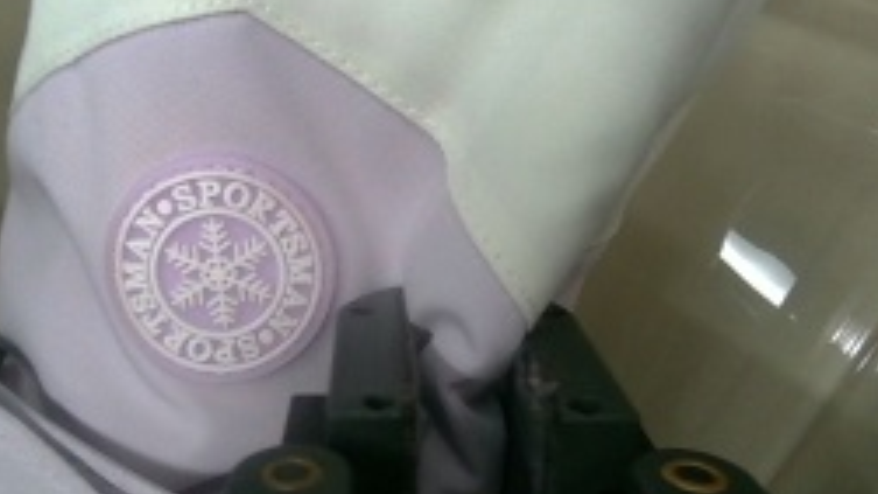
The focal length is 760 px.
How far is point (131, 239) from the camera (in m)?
0.09
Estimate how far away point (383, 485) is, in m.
0.07
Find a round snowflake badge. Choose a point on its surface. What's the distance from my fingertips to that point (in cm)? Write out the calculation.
Where the fingertips would meet: pixel (433, 366), depth: about 11.2 cm
Round snowflake badge: pixel (222, 261), depth: about 8.7 cm
Forward = object depth - fingertip depth = 8.7 - 11.2 = -2.5 cm
Right of the fingertips: about -2.6 cm
Down from the fingertips: about -1.3 cm
Total distance = sqrt(forward^2 + right^2 + down^2) = sqrt((-2.5)^2 + (-2.6)^2 + (-1.3)^2) = 3.8 cm
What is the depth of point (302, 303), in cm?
8.7
